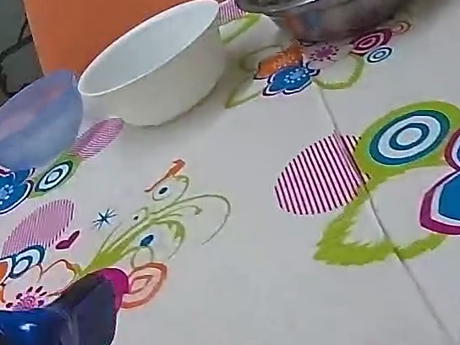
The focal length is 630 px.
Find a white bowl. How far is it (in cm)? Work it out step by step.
Position in the image: (188, 60)
Opposite edges: (98, 106), (218, 34)
Apparent span = sqrt((218 - 98)^2 + (106 - 34)^2) = 140 px
Real span: about 9.3 cm
Distance = focal length * real span / apparent span = 630 * 9.3 / 140 = 41.9 cm
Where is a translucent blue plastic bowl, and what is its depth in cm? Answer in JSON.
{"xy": [33, 128], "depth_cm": 44.2}
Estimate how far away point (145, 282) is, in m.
0.295
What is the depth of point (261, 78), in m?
0.424
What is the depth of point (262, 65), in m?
0.438
